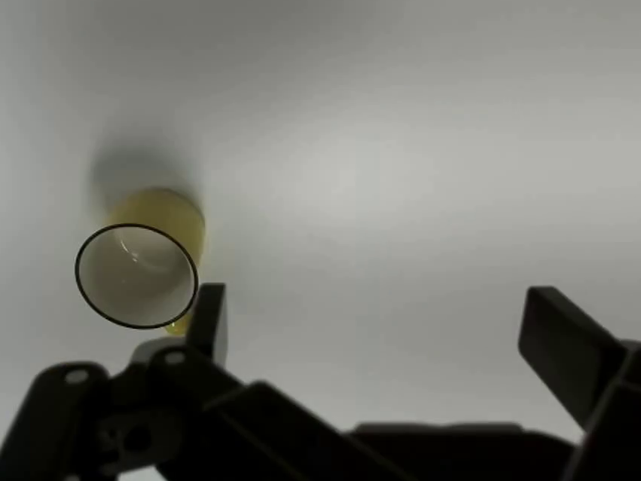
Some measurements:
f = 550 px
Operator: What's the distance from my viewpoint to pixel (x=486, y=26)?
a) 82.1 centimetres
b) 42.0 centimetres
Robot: b
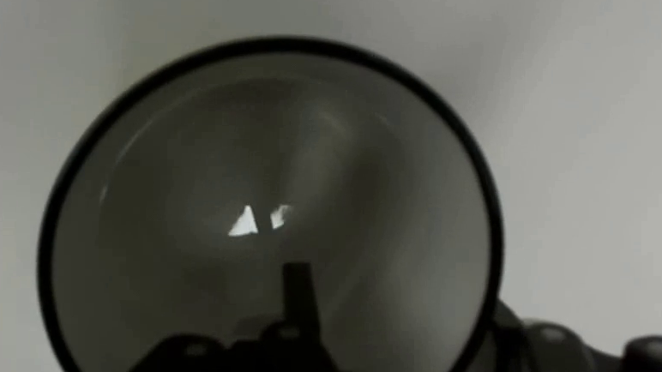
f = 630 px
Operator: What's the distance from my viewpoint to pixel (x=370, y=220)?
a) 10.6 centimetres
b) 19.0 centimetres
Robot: b
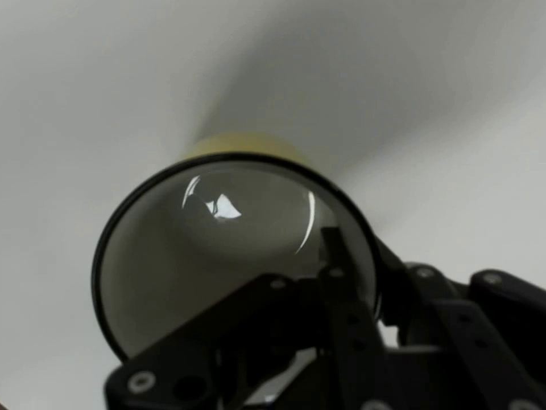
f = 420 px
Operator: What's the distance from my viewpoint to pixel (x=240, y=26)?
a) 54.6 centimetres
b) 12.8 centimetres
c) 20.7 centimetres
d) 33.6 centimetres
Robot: c
